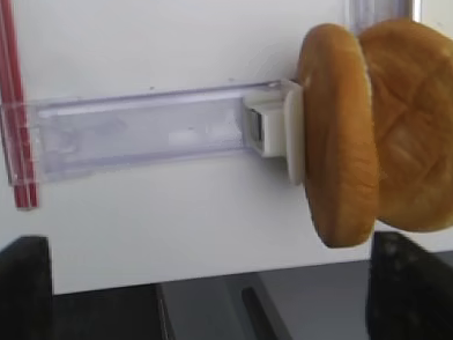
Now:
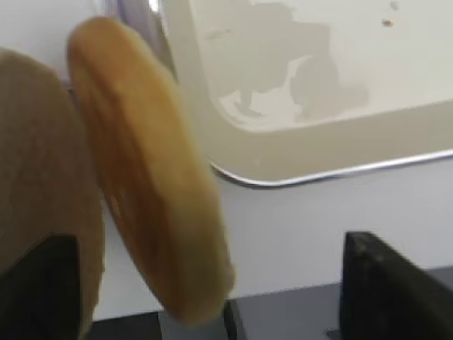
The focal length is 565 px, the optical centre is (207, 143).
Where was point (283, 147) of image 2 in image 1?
out of view
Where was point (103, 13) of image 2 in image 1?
[348, 25]
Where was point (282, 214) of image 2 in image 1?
hidden
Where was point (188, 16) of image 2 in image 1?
hidden
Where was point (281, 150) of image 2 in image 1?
out of view
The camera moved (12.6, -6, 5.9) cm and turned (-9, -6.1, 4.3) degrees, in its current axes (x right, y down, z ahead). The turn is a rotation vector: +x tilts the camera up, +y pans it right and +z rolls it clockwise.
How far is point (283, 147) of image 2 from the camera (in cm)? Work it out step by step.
Match in image 1: out of view, so can't triangulate
Depth by eye ~ 20.4 cm
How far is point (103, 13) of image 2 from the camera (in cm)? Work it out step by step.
Match in image 1: (348, 25)
Lens distortion: small
Corrected for the turn = (348, 25) rotated by (9, 6.1, -4.3) degrees = (409, -91)
Disparity in x = 409 - 103 = 306 px
Pixels from centre = 409 - 207 = 202 px
Depth = (focal length * move right - pixels from centre * move ahead) / disparity = (565 * 12.6 - 202 * 5.9) / 306 = (7119 - 1191.8) / 306 = 5927.2 / 306 = 19.4 cm
